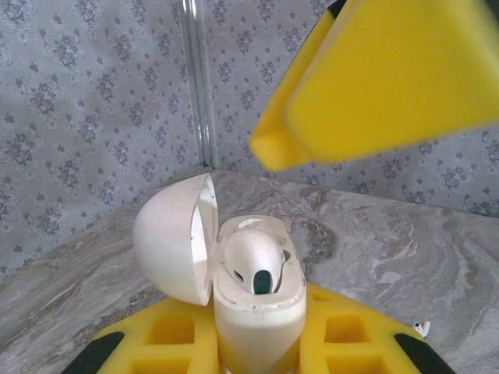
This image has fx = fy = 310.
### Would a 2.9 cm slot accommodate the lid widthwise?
yep

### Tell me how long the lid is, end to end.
approximately 2 cm

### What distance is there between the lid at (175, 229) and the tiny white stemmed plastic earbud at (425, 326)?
approximately 39 cm

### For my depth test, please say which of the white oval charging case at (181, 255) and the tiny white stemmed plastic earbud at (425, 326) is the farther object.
the tiny white stemmed plastic earbud

